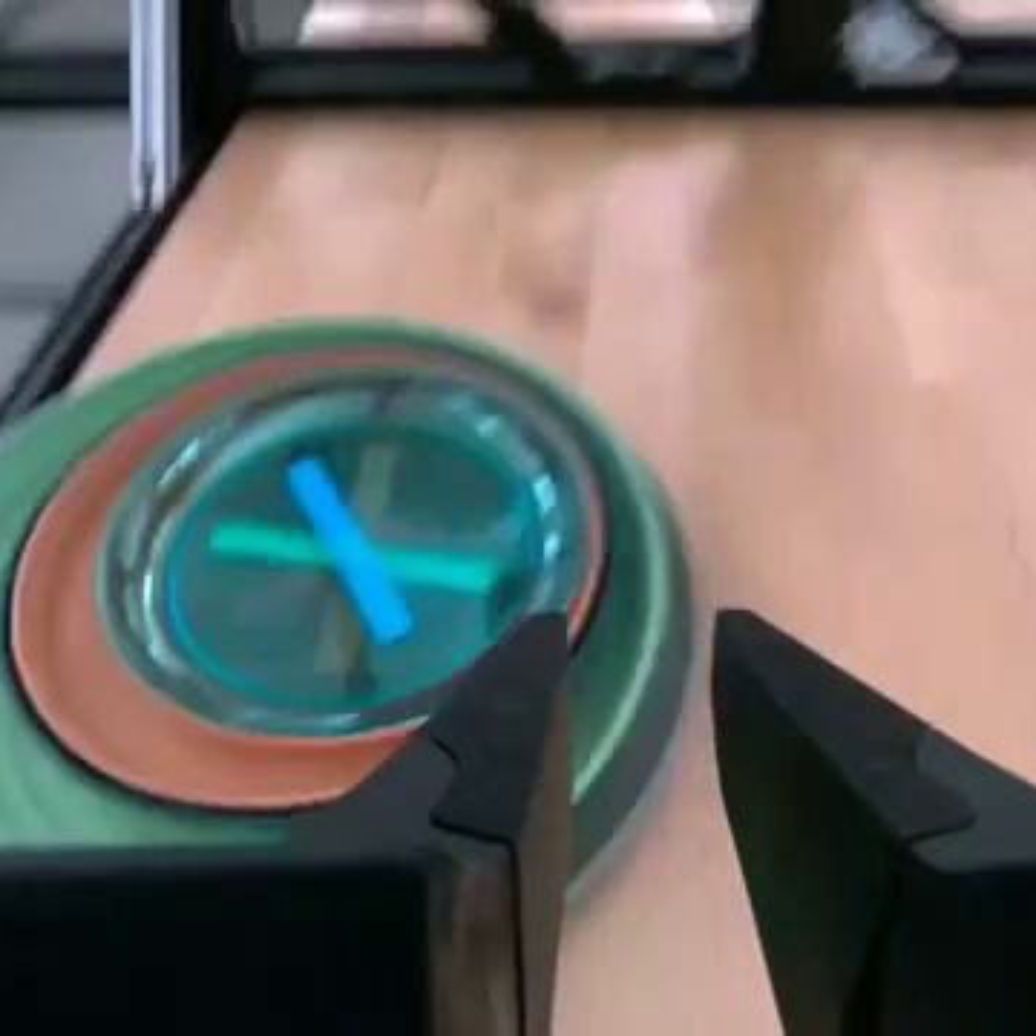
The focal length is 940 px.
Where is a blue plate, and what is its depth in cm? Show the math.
Position in the image: (343, 548)
Opposite edges: (102, 553), (600, 553)
Span in the image = 600 - 102 = 498 px
Actual span: about 15.8 cm
Distance = focal length * actual span / span in the image = 940 * 15.8 / 498 = 29.8 cm
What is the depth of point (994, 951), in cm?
5.1
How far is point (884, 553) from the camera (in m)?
0.335
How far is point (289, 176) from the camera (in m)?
0.540
